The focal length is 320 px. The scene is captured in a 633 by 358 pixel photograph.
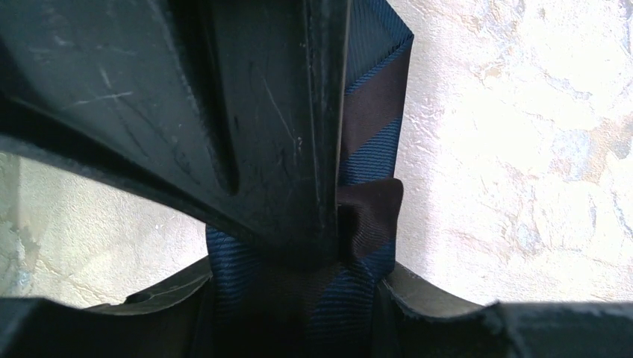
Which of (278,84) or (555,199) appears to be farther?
(555,199)

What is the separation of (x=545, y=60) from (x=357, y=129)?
0.303ft

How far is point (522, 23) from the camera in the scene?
14.7 cm

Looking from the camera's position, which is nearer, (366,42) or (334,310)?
(334,310)

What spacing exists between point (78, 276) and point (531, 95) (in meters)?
0.241

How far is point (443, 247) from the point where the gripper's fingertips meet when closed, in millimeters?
67

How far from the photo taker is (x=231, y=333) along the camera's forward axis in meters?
0.093

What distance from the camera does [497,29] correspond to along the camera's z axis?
14.8 centimetres

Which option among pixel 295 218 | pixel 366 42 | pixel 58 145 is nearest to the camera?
pixel 58 145

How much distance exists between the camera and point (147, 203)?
16.0 cm

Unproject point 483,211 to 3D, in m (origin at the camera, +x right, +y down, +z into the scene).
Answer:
(0.077, 0.015, 0.153)

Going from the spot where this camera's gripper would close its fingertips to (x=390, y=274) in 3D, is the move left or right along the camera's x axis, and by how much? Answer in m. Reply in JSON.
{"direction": "right", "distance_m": 0.027}

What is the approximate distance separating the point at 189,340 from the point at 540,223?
158 millimetres

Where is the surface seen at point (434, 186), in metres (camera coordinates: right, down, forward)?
(0.054, 0.003, 0.153)

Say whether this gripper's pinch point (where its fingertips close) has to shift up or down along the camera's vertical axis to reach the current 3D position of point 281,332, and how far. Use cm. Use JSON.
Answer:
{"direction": "down", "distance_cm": 2.1}

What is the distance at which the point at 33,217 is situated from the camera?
0.535ft

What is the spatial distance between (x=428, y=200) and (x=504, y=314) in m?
0.125

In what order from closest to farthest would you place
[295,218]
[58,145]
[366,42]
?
[58,145], [295,218], [366,42]

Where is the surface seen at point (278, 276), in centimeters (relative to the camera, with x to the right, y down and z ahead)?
(-1.2, 2.8, 9.3)

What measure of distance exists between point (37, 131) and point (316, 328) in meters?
0.082

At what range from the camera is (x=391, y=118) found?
153mm

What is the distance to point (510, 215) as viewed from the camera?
0.499ft

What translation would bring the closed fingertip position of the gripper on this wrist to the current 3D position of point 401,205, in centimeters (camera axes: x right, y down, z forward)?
(4.6, -1.2, 0.6)

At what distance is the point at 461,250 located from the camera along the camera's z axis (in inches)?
6.07

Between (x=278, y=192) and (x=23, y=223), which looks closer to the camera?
(x=278, y=192)

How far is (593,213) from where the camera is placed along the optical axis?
0.150 m

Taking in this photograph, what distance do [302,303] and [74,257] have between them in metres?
0.138
